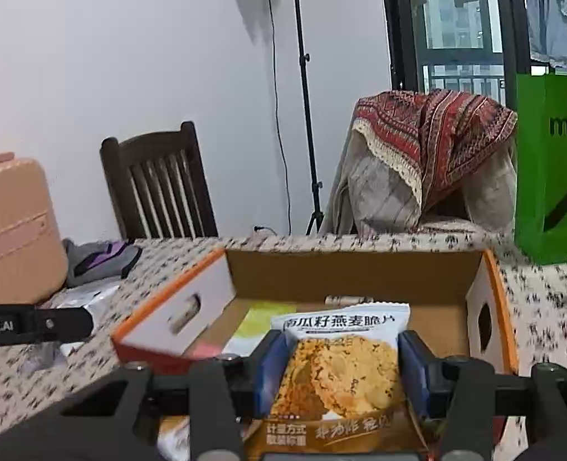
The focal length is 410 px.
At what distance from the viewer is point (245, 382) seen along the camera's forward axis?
9.8 centimetres

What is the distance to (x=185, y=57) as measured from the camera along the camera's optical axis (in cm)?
130.9

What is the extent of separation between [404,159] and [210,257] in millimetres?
772

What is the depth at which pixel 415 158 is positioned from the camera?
1.094 metres

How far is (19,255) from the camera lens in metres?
0.562

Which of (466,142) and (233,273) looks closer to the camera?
(233,273)

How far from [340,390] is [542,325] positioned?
0.372 metres

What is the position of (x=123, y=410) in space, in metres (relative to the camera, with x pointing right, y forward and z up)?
(-0.032, 0.071, -0.034)

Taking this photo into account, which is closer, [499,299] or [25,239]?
[499,299]

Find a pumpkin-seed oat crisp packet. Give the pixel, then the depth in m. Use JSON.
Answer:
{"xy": [338, 374], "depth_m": 0.114}

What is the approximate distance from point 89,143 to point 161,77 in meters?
0.382

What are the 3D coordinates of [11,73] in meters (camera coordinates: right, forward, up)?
(-0.581, 0.686, 0.325)

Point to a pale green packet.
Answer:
(258, 321)

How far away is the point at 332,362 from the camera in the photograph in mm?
117

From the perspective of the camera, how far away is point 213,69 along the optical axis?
4.868 ft

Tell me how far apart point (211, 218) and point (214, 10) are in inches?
32.56

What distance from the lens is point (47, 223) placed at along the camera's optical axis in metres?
0.612

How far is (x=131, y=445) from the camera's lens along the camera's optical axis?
0.058 metres

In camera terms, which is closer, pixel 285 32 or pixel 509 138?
pixel 509 138
